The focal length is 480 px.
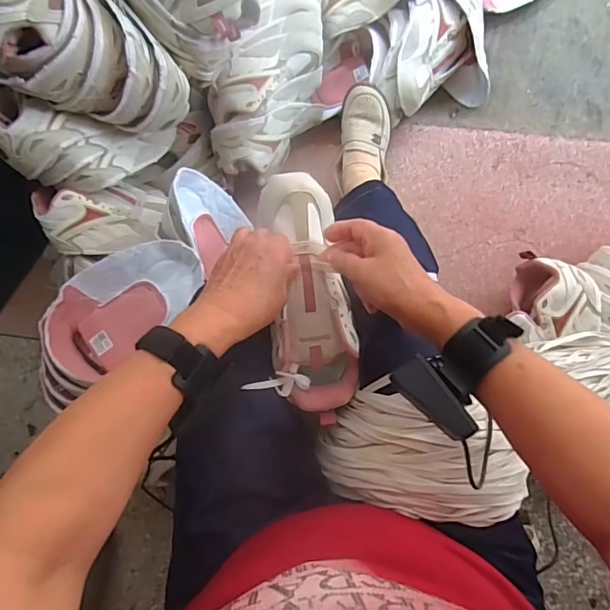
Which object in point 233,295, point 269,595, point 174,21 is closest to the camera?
point 269,595

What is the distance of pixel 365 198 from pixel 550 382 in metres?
0.441

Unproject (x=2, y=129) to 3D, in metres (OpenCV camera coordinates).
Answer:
(-0.400, -0.233, 0.632)

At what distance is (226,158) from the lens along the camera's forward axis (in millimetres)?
811

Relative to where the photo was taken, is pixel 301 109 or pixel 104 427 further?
pixel 301 109

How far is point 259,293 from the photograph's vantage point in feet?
1.247

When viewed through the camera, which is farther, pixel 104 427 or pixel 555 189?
pixel 555 189

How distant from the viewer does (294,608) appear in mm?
241

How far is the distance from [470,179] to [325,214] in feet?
1.792

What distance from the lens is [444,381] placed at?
359mm

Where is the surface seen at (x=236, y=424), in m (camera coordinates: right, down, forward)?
(-0.066, 0.116, 0.465)

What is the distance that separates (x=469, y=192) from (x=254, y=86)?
44.7 centimetres

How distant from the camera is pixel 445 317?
1.166 feet

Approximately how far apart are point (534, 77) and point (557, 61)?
61mm

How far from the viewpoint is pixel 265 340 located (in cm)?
47.9

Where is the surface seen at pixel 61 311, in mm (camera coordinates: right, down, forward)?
(-318, 9, 624)

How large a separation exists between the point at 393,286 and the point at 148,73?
0.474 meters

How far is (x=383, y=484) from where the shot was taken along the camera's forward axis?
0.436 meters

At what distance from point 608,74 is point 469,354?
3.167ft

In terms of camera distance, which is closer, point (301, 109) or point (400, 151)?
point (301, 109)

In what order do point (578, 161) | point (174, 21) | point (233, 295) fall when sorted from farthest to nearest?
point (578, 161) > point (174, 21) > point (233, 295)

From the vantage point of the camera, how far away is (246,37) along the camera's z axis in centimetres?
81.5

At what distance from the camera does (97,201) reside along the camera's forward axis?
0.716m
